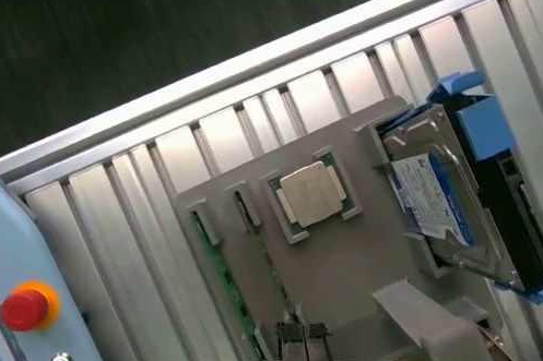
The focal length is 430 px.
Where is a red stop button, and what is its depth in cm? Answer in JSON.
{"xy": [24, 309], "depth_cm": 30.0}
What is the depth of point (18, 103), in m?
1.193
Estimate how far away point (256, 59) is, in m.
0.357
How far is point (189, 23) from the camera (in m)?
1.198
